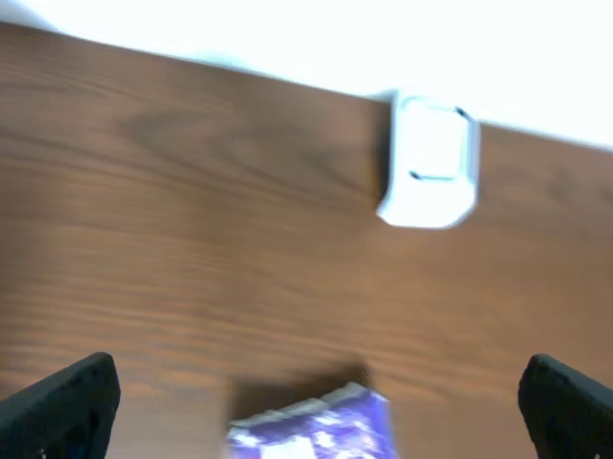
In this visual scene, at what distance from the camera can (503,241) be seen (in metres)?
0.493

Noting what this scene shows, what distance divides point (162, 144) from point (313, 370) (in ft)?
0.888

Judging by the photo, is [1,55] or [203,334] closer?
[203,334]

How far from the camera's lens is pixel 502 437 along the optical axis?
16.33 inches

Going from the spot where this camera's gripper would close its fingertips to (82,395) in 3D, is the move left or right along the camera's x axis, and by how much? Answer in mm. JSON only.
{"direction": "left", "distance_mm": 46}

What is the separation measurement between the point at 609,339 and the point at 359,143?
1.258 feet

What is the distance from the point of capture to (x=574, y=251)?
515mm

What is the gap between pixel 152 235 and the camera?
0.395 m

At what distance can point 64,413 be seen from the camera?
0.078 meters

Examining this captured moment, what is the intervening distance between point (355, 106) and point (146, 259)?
29.7 centimetres

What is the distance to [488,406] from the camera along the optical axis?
0.422 metres

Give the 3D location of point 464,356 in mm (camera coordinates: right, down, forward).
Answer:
(167, 135, 433)

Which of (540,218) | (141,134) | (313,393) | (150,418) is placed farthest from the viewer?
(540,218)

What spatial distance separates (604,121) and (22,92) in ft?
2.296

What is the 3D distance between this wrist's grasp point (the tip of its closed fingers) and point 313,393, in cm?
31.3

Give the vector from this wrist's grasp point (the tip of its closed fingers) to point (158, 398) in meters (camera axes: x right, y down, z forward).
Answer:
(-0.127, 0.110, 0.258)

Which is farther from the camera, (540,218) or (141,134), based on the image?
(540,218)

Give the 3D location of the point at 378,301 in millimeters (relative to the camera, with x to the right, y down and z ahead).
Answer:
(75, 75, 430)

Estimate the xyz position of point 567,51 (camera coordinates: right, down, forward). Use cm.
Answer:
(28.1, -19.2, 43.5)

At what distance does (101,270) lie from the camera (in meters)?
0.375

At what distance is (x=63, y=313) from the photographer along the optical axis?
0.357 metres

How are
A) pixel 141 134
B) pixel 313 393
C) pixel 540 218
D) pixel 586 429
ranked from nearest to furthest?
pixel 586 429 → pixel 313 393 → pixel 141 134 → pixel 540 218

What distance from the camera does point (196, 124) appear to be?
1.455ft

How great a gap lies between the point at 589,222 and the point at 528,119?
0.160m

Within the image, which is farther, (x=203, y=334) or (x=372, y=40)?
(x=372, y=40)

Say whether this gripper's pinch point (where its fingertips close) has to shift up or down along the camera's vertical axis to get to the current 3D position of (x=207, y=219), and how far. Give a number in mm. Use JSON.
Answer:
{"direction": "up", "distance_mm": 43}

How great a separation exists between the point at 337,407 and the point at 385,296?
0.442ft
